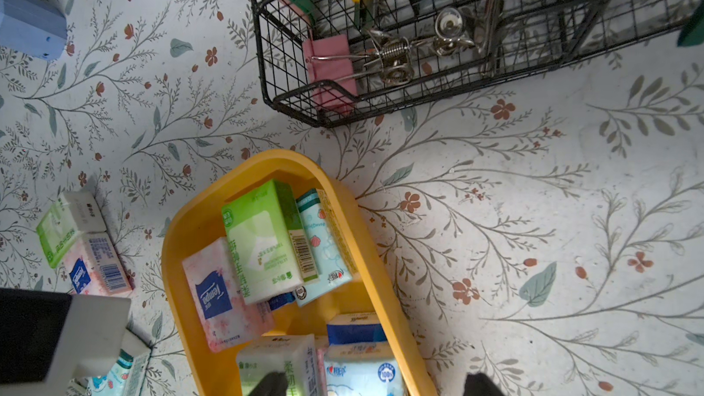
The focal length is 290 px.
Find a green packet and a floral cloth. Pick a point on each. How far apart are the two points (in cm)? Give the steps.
Green packet: at (262, 222), depth ≈ 21.0 cm
Floral cloth: at (583, 206), depth ≈ 20.1 cm
Difference across the image ≈ 22.5 cm
Depth difference = 21.0 − 20.1 = 0.9 cm
Total distance = √(difference across the image² + depth difference²) = √(22.5² + 0.9²) = 22.5 cm
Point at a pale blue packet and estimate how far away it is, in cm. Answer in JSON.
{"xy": [366, 388], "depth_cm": 18.7}
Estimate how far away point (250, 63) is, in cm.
28.8
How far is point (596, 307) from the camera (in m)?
0.20
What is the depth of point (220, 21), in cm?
29.9
